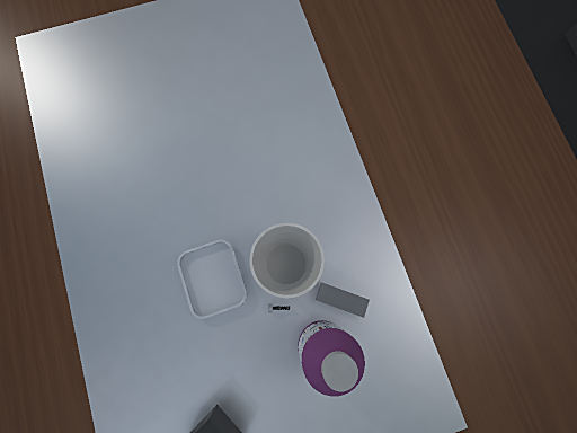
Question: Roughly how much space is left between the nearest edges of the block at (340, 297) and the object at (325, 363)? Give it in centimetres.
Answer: Approximately 1.9 centimetres

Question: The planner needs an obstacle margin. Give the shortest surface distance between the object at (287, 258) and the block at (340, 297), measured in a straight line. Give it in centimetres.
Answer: Approximately 1.9 centimetres

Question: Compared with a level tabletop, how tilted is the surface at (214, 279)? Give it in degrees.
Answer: Approximately 0 deg

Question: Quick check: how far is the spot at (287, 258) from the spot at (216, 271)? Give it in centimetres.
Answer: Approximately 9.2 centimetres

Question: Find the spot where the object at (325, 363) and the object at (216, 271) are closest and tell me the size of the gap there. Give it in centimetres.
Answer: Approximately 8.0 centimetres

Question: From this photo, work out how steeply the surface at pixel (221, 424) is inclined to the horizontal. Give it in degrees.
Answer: Approximately 89 deg

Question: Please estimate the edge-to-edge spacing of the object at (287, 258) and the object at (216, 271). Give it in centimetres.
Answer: Approximately 2.8 centimetres

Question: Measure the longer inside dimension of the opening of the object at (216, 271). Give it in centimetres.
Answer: Approximately 8.1 centimetres

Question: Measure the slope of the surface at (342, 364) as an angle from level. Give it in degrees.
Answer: Approximately 0 deg

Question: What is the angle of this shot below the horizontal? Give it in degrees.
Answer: Approximately 78 deg

